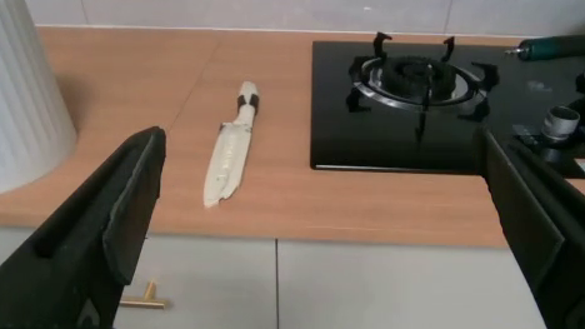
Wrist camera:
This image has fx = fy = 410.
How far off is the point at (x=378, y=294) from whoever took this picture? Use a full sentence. Seen from the camera, the point at (x=378, y=294) lies at a depth of 21.0 inches.
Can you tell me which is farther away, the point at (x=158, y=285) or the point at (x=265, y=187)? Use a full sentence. In this photo, of the point at (x=158, y=285) and the point at (x=265, y=187), the more distant one is the point at (x=158, y=285).
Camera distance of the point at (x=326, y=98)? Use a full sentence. The point at (x=326, y=98) has a depth from the camera of 23.3 inches.
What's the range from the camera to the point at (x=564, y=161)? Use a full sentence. Relative to the camera, the point at (x=564, y=161) sits at a depth of 19.9 inches.
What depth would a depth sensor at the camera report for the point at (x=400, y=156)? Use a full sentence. Measured from the camera, the point at (x=400, y=156) is 19.5 inches away.
